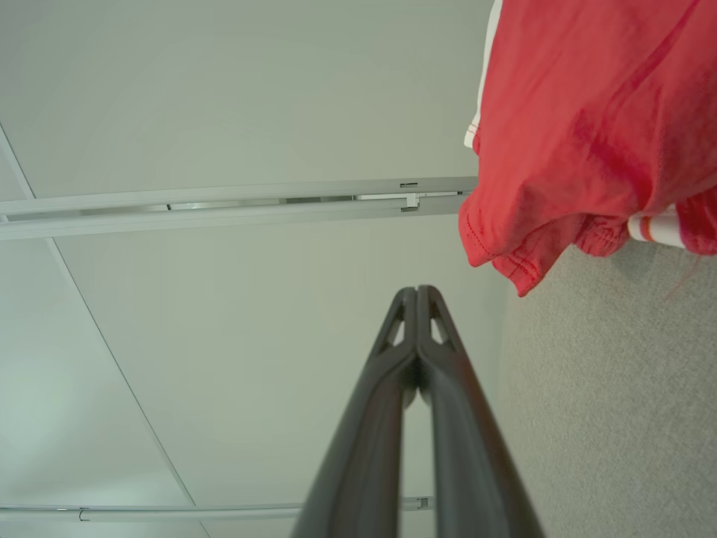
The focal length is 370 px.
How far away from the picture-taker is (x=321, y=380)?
902 mm

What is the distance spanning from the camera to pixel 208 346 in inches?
34.34

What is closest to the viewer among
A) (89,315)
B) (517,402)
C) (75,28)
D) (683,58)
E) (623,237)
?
(683,58)

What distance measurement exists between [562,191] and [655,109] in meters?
0.035

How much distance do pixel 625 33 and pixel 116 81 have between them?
766 mm

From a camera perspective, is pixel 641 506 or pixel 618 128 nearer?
pixel 618 128

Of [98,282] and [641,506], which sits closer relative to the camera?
[641,506]

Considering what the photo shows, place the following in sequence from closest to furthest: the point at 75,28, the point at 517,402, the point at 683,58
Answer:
1. the point at 683,58
2. the point at 517,402
3. the point at 75,28

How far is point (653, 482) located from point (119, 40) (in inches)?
32.96

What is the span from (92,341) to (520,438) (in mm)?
927

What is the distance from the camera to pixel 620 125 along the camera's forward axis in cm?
9.6

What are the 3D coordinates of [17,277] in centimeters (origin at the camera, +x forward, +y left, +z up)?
(83.7, 70.8, -1.8)

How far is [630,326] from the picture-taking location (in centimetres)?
18.5

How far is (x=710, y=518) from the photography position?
0.449 feet

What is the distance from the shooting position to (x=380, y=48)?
587 millimetres

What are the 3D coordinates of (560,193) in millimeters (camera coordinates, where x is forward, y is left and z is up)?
(118, -68, 26)

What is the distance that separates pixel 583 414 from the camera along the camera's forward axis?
23.7 cm

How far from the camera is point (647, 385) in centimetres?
17.4

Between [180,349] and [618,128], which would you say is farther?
[180,349]

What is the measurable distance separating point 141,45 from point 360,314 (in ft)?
1.990

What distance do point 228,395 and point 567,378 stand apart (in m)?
0.853

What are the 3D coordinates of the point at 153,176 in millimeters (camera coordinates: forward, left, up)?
(716, 369, 168)

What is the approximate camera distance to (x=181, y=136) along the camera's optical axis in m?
0.680
